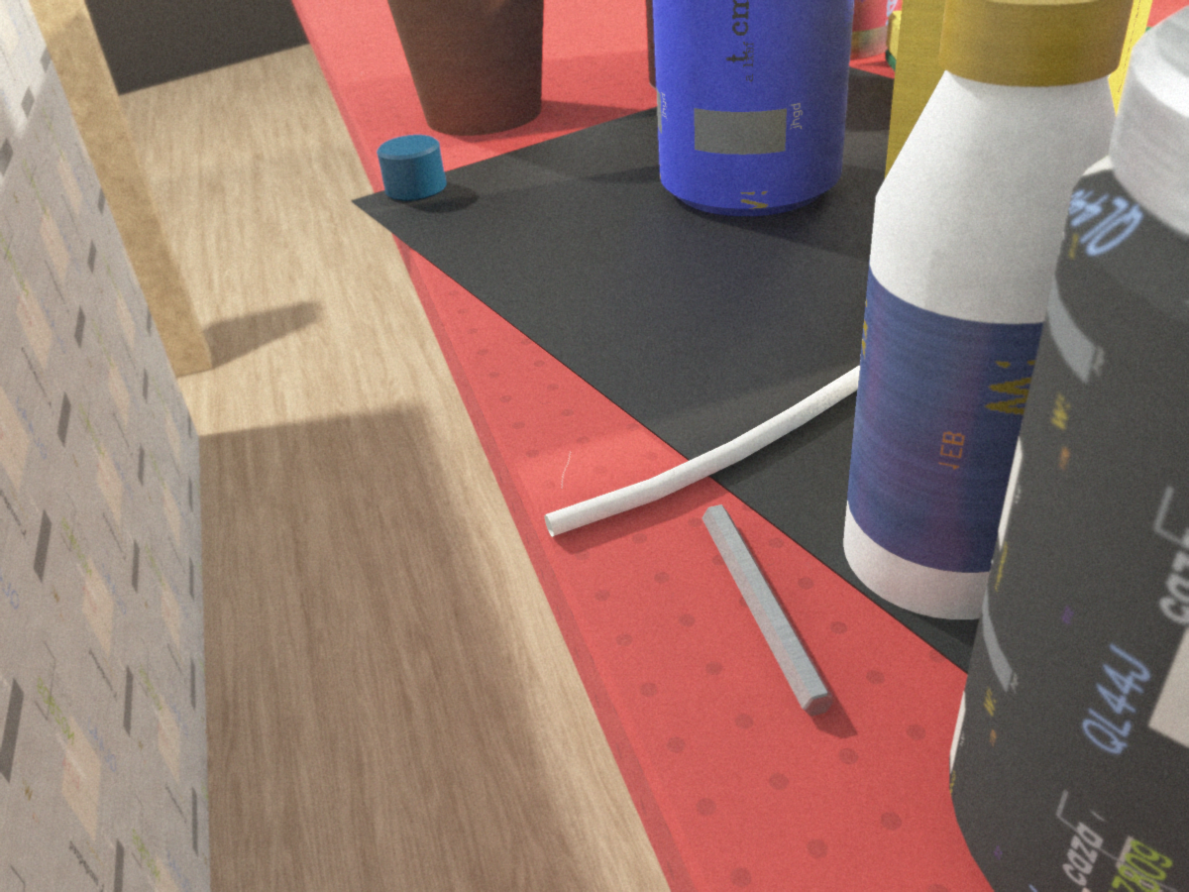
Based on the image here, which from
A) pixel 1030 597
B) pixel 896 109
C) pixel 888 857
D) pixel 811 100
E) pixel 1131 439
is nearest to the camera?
pixel 1131 439

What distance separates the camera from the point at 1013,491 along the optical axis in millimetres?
148

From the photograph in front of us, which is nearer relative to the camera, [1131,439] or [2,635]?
[1131,439]

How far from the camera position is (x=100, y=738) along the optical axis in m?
0.803

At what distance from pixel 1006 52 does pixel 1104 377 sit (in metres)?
0.076

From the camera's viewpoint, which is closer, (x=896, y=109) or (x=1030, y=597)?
(x=1030, y=597)

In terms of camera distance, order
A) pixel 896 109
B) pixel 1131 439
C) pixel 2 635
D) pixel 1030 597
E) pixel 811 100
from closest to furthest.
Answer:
1. pixel 1131 439
2. pixel 1030 597
3. pixel 896 109
4. pixel 811 100
5. pixel 2 635

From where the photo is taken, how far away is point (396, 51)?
66.3 cm

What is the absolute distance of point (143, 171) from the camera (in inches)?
64.26

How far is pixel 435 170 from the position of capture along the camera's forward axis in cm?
45.1

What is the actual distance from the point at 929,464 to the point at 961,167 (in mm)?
61

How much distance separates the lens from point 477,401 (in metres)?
0.325

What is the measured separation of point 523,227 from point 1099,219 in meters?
0.322

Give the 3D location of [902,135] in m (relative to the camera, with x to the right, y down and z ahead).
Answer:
(0.103, -0.104, 0.335)

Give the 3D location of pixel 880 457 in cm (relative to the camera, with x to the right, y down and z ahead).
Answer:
(6.2, 0.2, 21.8)

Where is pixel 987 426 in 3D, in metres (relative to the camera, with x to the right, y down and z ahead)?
(0.078, -0.004, 0.198)

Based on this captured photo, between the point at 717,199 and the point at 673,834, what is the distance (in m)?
0.276

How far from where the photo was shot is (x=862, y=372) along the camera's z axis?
0.714ft

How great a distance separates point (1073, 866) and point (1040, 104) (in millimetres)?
123

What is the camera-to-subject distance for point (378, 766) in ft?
3.629

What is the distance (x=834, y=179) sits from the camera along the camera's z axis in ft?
1.361

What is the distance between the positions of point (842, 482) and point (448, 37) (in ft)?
1.072
